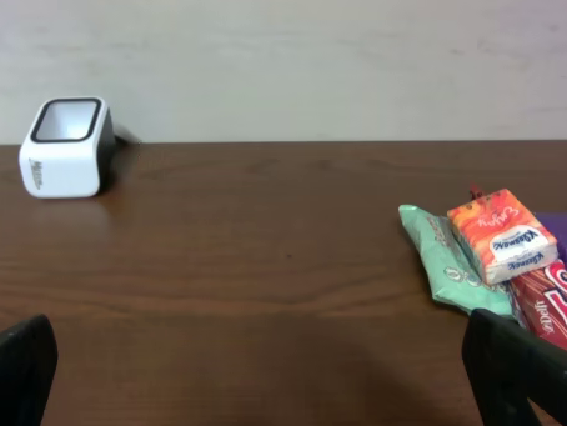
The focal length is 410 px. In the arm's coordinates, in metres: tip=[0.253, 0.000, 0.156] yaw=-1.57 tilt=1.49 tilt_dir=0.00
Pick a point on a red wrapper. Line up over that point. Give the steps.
Red wrapper: pixel (557, 315)
Spot straight below the gripper: below the image
Error right in the image ~ 0.206 m
Error up in the image ~ 0.140 m
Image right, in the arm's axes = (cos(yaw), sin(yaw)) = (cos(-1.57), sin(-1.57)) = (0.001, -1.000)
Image up, in the arm's axes = (-sin(yaw), cos(yaw)) = (1.000, 0.001)
Move = error right * image right + error up * image up = 0.206 * (0.001, -1.000) + 0.140 * (1.000, 0.001) = (0.140, -0.206) m
Target = tip + move = (0.253, 0.000) + (0.140, -0.206) = (0.393, -0.206) m
Distance to move = sqrt(0.140**2 + (-0.206)**2) = 0.249 m
Lined up before moving (within 0.02 m)? 0.249 >= 0.02, so no
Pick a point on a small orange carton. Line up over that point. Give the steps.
Small orange carton: pixel (500, 237)
Spot straight below the gripper: below the image
Error right in the image ~ 0.187 m
Error up in the image ~ 0.195 m
Image right, in the arm's axes = (cos(yaw), sin(yaw)) = (cos(-1.57), sin(-1.57)) = (0.001, -1.000)
Image up, in the arm's axes = (-sin(yaw), cos(yaw)) = (1.000, 0.001)
Move = error right * image right + error up * image up = 0.187 * (0.001, -1.000) + 0.195 * (1.000, 0.001) = (0.195, -0.187) m
Target = tip + move = (0.253, 0.000) + (0.195, -0.187) = (0.448, -0.187) m
Distance to move = sqrt(0.195**2 + (-0.187)**2) = 0.270 m
Lined up before moving (within 0.02 m)? 0.270 >= 0.02, so no
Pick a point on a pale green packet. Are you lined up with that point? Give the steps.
Pale green packet: pixel (445, 271)
Spot straight below the gripper: below the image
Error right in the image ~ 0.147 m
Error up in the image ~ 0.188 m
Image right, in the arm's axes = (cos(yaw), sin(yaw)) = (cos(-1.57), sin(-1.57)) = (0.001, -1.000)
Image up, in the arm's axes = (-sin(yaw), cos(yaw)) = (1.000, 0.001)
Move = error right * image right + error up * image up = 0.147 * (0.001, -1.000) + 0.188 * (1.000, 0.001) = (0.188, -0.147) m
Target = tip + move = (0.253, 0.000) + (0.188, -0.147) = (0.441, -0.147) m
Distance to move = sqrt(0.188**2 + (-0.147)**2) = 0.239 m
Lined up (within 0.02 m)? 0.239 >= 0.02, so no
